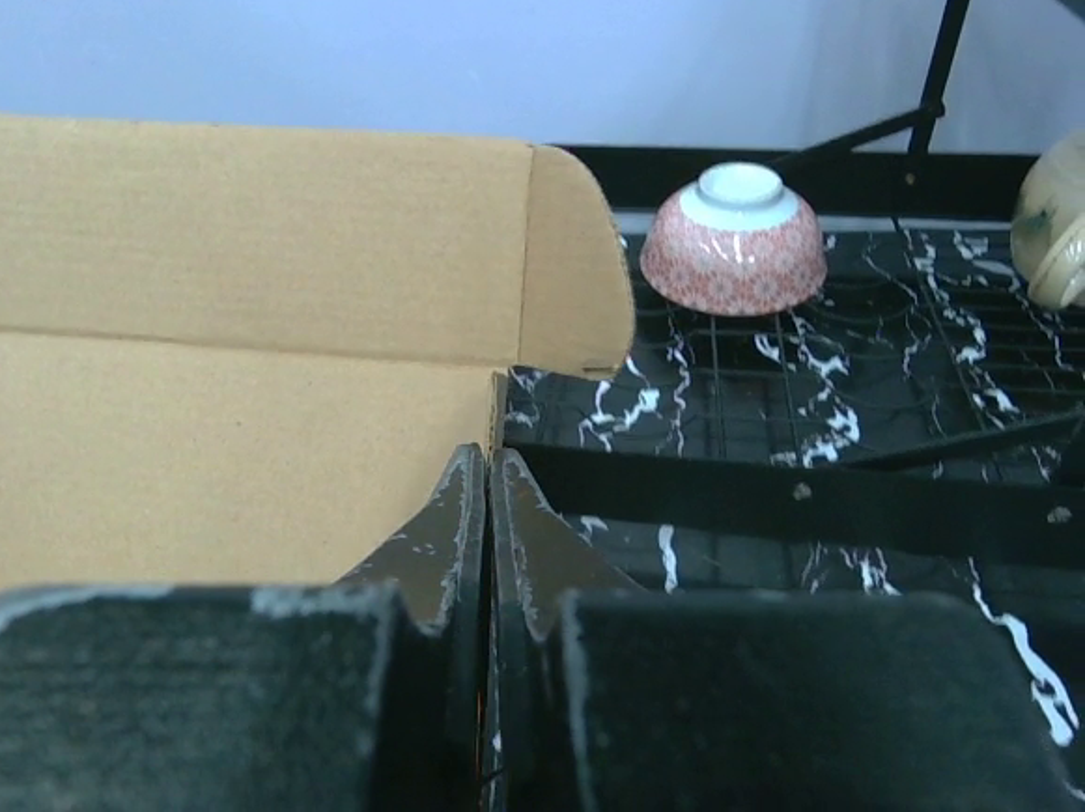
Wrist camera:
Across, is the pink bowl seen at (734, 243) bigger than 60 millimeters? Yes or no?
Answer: yes
